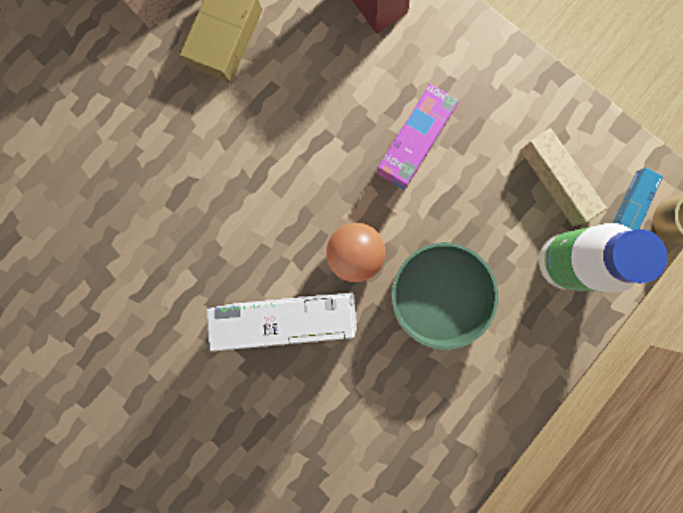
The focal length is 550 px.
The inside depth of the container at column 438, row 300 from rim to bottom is 1 inch.
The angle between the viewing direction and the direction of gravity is 4°.
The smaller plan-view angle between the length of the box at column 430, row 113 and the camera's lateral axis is 58°.
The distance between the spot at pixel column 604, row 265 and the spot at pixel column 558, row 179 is 4 inches.
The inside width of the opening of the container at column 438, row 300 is 3 inches.
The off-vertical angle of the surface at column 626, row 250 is 90°.
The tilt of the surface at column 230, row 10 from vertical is 90°.
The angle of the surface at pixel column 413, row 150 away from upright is 89°.
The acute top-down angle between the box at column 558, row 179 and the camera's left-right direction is 57°.
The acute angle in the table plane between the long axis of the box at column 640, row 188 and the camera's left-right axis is 64°.
